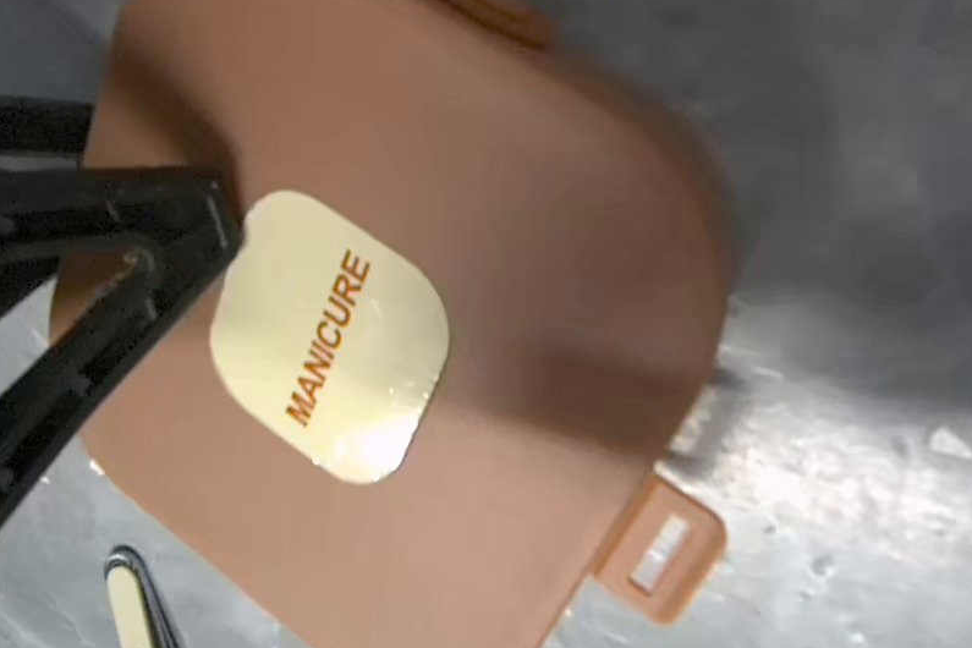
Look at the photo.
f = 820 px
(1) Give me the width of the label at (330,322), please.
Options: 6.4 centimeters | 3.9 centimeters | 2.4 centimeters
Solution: 3.9 centimeters
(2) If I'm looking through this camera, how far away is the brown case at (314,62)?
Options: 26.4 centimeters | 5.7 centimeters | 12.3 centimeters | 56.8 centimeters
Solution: 12.3 centimeters
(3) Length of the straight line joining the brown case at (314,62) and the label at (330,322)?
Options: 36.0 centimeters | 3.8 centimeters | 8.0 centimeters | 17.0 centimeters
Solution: 3.8 centimeters
